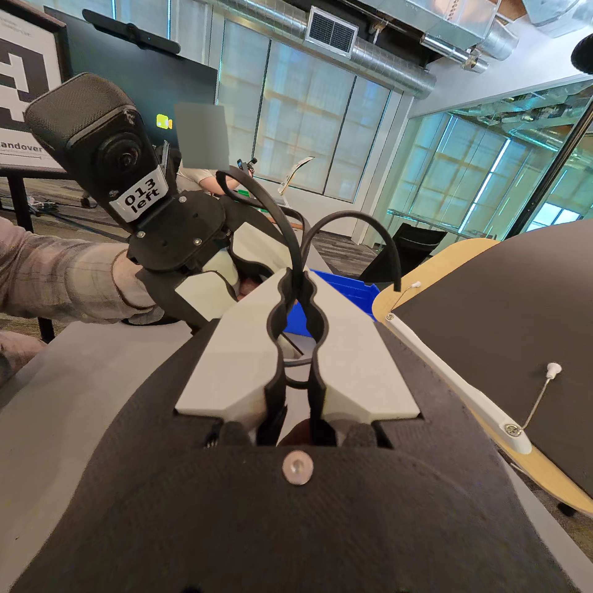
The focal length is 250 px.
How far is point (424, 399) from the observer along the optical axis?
0.221 ft

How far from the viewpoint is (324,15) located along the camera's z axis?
3.273 meters

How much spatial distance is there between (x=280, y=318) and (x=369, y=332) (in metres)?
0.036

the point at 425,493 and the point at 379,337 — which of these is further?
the point at 379,337

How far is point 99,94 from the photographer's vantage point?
0.370ft

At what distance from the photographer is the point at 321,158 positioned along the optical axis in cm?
490.6

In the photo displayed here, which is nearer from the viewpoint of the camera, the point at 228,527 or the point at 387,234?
the point at 228,527

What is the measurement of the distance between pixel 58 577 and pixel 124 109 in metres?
0.158

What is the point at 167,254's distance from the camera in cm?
17.1

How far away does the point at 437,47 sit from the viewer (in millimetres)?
2927

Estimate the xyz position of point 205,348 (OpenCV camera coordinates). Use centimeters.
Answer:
(-3.0, 1.7, 8.2)

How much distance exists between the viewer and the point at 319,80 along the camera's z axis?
4314mm

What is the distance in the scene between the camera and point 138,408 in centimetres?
6.4

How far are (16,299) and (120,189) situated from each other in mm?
277

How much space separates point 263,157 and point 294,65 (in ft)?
4.873

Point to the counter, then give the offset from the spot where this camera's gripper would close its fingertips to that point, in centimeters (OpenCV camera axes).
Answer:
[96,369], offset (-30.7, 12.6, 22.9)

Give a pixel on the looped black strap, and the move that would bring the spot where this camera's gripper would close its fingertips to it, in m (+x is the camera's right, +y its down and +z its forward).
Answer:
(282,221), offset (-0.008, -0.024, -0.025)

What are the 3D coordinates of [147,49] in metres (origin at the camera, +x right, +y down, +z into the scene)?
(-1.655, -2.742, 2.763)
